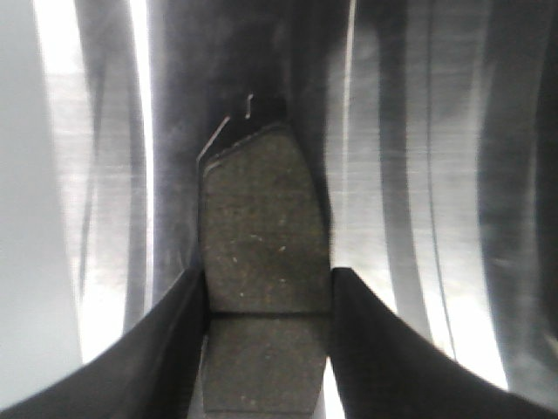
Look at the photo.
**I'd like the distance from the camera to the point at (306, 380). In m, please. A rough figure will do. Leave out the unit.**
0.11

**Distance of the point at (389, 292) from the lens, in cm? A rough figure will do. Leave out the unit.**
14

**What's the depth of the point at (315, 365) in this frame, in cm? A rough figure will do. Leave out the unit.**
11

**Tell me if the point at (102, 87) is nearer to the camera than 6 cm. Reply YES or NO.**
NO.

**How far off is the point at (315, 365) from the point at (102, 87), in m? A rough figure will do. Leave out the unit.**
0.09

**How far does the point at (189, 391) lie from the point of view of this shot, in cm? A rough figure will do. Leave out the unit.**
10

